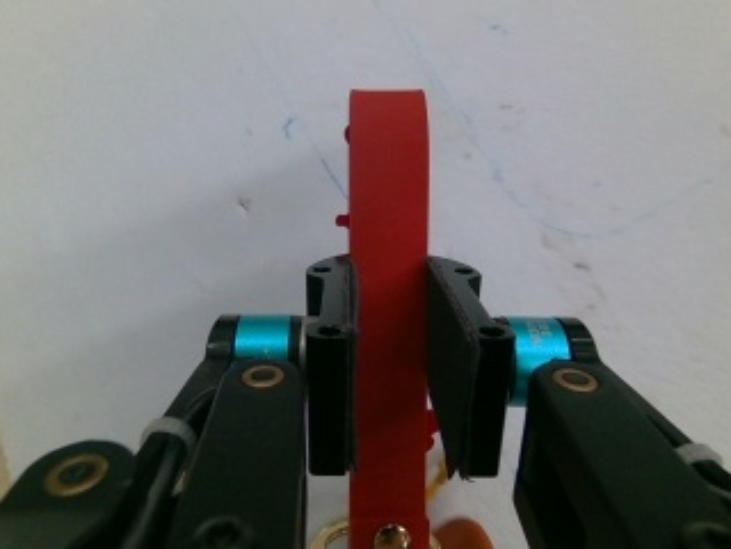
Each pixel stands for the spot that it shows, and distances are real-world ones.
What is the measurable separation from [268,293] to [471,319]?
9.7cm

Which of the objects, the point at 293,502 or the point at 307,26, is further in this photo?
the point at 307,26

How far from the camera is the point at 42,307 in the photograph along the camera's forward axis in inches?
6.20

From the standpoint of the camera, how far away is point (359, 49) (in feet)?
0.629

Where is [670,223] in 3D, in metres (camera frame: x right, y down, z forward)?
(0.111, -0.019, 0.187)

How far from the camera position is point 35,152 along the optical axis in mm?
170

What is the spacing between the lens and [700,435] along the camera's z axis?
16.9cm

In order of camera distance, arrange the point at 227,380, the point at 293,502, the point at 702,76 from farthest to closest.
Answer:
the point at 702,76 → the point at 227,380 → the point at 293,502

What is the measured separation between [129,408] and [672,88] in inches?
9.16

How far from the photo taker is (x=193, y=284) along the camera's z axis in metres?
0.164

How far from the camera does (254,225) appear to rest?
6.73 inches

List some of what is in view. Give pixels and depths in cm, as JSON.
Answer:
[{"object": "red strip", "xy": [389, 275], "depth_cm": 10.8}]

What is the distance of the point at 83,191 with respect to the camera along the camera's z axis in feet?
0.551

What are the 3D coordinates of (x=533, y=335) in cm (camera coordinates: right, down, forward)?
(2.8, 1.0, 8.5)

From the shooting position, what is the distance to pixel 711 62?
0.205 m

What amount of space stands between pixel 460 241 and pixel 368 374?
8.1cm

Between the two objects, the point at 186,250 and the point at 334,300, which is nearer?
the point at 334,300

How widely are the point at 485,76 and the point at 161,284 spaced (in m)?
0.143
